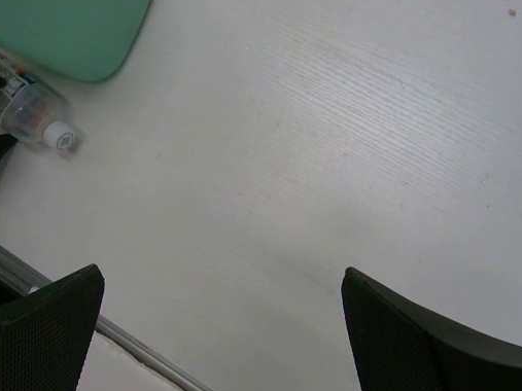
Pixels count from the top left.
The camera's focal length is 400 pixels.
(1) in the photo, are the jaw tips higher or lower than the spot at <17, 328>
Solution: The jaw tips are higher in the photo.
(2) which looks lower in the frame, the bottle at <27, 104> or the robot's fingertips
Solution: The robot's fingertips are lower in the frame.
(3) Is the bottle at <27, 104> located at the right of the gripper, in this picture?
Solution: No
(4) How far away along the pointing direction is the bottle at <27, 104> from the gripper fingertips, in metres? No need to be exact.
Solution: 0.30 metres or so.
